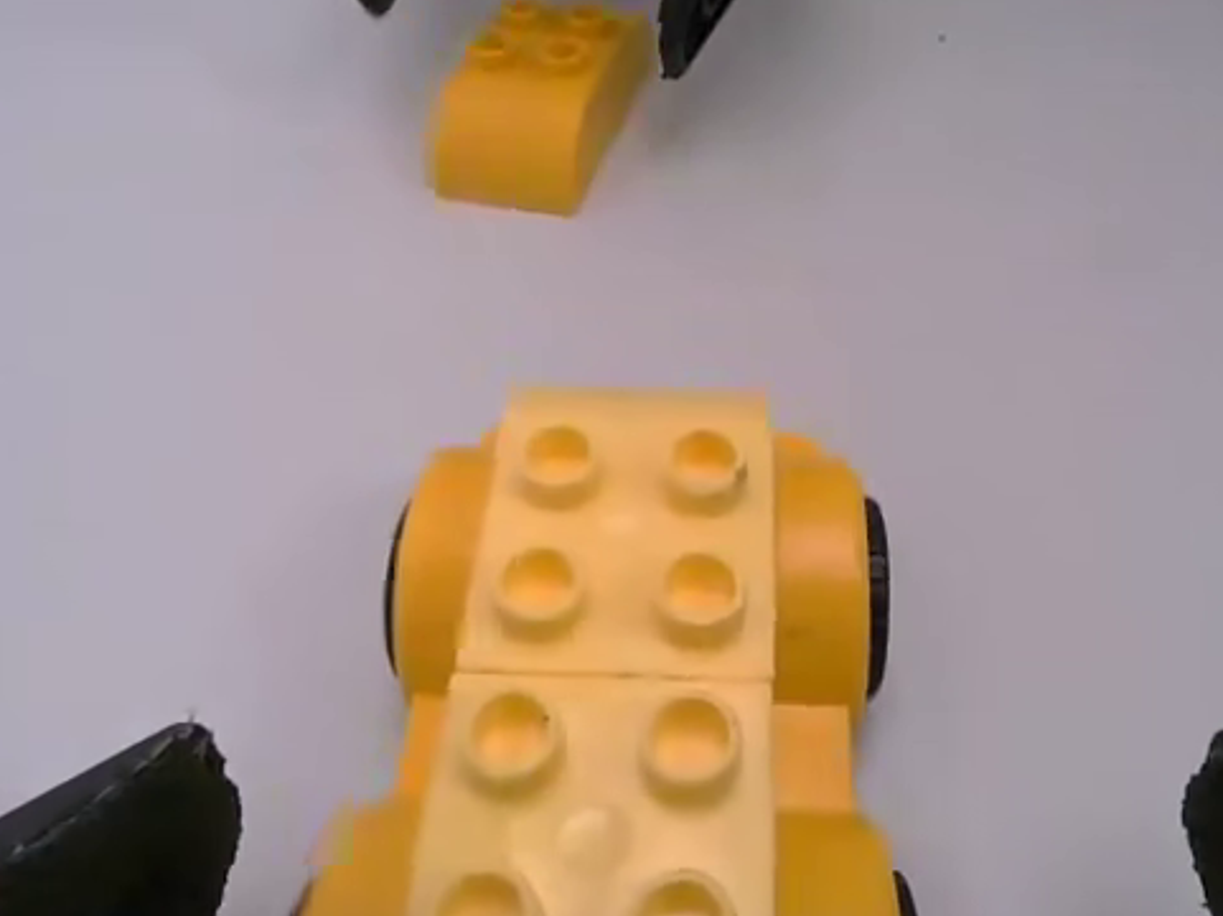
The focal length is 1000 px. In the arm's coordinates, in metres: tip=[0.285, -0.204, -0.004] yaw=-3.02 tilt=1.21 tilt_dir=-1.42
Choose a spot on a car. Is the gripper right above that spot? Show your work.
Car: pixel (616, 675)
Where the gripper would land: (705, 787)
Error right in the picture: about -0.008 m
Error up in the picture: about 0.009 m
Picture right, in the arm's axes = (cos(yaw), sin(yaw)) = (cos(-3.02), sin(-3.02)) = (-0.993, -0.121)
Picture up, in the arm's axes = (-sin(yaw), cos(yaw)) = (0.121, -0.993)
Move = error right * picture right + error up * picture up = -0.008 * (-0.993, -0.121) + 0.009 * (0.121, -0.993) = (0.009, -0.008) m
Target = tip + move = (0.285, -0.204) + (0.009, -0.008) = (0.294, -0.212) m
Distance to move = sqrt(0.009^2 + (-0.008)^2) = 0.012 m
Lined up (within 0.02 m)? 0.012 < 0.02, so yes
